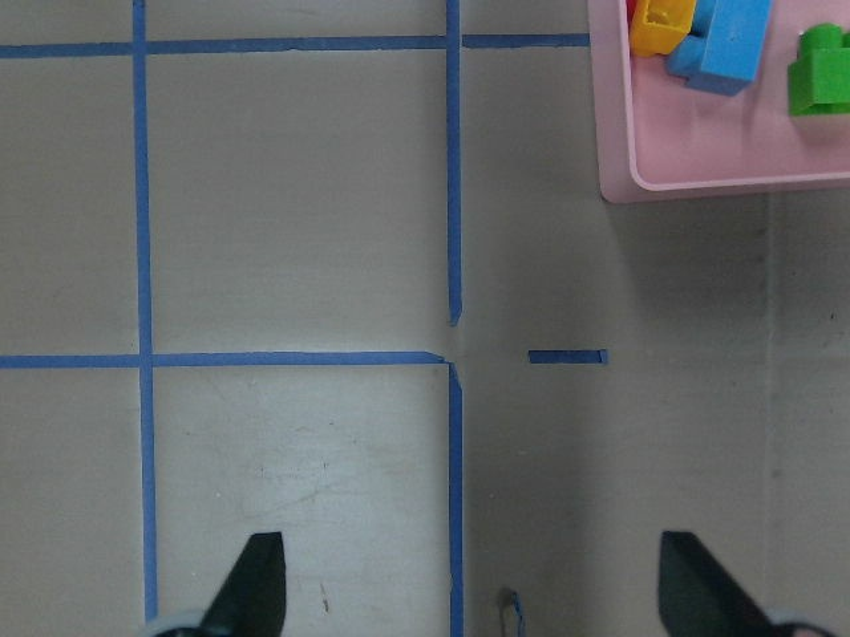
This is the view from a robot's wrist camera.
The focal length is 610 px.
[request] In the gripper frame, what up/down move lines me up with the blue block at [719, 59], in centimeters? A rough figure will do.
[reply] Move 21cm up.
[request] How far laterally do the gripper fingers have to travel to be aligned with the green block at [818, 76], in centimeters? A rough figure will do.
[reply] From here, 26cm to the right.
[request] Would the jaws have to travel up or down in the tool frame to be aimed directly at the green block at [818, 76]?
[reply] Move the gripper up.
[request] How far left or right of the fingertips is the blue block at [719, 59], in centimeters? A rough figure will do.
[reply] I'd say 19cm to the right.
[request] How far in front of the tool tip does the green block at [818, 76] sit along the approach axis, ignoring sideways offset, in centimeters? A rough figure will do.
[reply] 29cm or so.
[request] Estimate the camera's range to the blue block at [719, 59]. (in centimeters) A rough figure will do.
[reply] I'd estimate 43cm.
